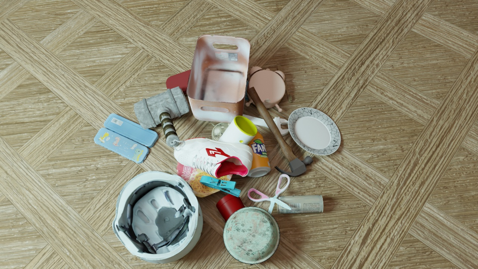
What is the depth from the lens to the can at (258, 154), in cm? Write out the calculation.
Edges: (258, 131), (257, 177)
Physical span across the view ≈ 14.7 cm
Span in the image = √((258 − 257)² + (177 − 131)²) = 46 px
Focal length ≈ 340 px
Depth = focal length × physical span ÷ span in the image = 340 × 14.7 ÷ 46 = 108.7 cm
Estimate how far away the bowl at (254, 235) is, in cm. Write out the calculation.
Edges: (251, 206), (251, 264)
Physical span across the view ≈ 15.5 cm
Span in the image = 264 − 206 = 58 px
Depth = focal length × physical span ÷ span in the image = 340 × 15.5 ÷ 58 = 90.9 cm
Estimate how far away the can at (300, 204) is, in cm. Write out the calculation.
Edges: (276, 205), (323, 203)
Physical span across the view ≈ 14.2 cm
Span in the image = √((323 − 276)² + (205 − 203)²) = 47 px
Depth = focal length × physical span ÷ span in the image = 340 × 14.2 ÷ 47 = 102.7 cm
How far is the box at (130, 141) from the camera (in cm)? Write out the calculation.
Edges: (100, 129), (148, 152)
Physical span across the view ≈ 18.8 cm
Span in the image = √((148 − 100)² + (152 − 129)²) = 53 px
Depth = focal length × physical span ÷ span in the image = 340 × 18.8 ÷ 53 = 120.6 cm
